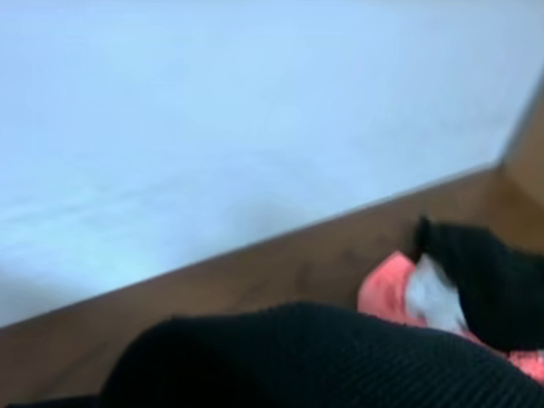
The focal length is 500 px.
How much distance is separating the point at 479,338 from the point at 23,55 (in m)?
0.560

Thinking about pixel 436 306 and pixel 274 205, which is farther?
pixel 274 205

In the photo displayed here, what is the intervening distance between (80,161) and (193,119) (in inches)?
4.53

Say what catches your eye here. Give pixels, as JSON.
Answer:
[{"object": "shirt", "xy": [312, 395]}]

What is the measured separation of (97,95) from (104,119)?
0.084 feet

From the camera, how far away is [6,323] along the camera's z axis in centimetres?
57.4

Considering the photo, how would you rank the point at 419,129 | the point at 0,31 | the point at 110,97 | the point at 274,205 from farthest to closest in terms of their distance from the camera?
the point at 419,129, the point at 274,205, the point at 110,97, the point at 0,31

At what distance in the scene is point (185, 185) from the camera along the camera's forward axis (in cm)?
58.7

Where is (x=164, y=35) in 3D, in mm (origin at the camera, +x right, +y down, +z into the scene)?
(-93, -148, 464)

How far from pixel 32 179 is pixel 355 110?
0.384 m

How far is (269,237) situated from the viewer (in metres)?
0.736

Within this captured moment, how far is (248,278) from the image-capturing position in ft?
2.210

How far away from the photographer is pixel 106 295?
62.4 cm

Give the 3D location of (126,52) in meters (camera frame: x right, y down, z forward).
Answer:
(-0.123, -0.130, 0.457)

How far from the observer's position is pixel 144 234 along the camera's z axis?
600 millimetres

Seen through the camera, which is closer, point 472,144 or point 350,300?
point 350,300

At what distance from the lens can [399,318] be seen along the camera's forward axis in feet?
2.057

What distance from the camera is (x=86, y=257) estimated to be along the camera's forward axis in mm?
576
